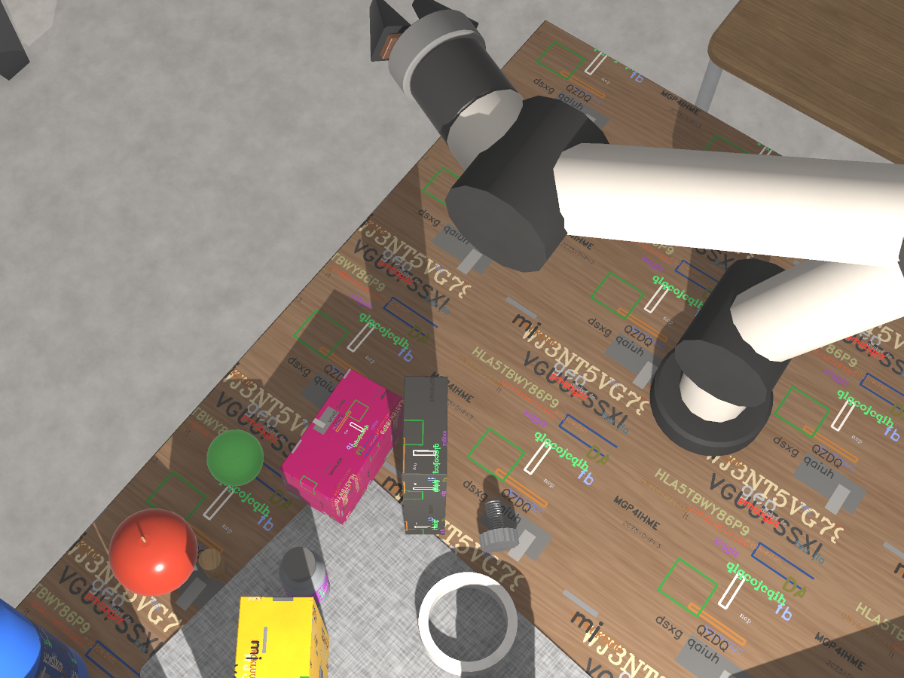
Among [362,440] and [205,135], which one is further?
[205,135]

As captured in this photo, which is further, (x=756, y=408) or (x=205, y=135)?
(x=205, y=135)

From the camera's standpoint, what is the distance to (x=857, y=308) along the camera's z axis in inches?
35.46

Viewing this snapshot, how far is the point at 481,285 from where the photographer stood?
1303 mm

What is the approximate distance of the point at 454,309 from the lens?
1.289 m

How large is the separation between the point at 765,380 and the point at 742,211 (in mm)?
259

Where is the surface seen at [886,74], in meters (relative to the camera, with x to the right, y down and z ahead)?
(0.753, -0.459, 2.031)

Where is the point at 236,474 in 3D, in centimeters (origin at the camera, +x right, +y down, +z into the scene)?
(-21.3, 13.4, 115.7)

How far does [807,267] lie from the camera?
37.53 inches

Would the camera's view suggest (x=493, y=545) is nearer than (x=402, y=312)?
Yes

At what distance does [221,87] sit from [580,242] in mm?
1462

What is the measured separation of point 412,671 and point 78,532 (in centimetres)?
119.5

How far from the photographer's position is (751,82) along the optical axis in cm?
204.1

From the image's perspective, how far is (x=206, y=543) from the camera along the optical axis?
1171 millimetres

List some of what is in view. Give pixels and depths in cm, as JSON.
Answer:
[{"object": "bolt", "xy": [497, 531], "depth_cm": 114.3}, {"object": "cylinder", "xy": [212, 564], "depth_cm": 112.4}]

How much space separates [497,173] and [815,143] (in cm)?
183.4

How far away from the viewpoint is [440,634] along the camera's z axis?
1133 millimetres

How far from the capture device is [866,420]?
1241 millimetres
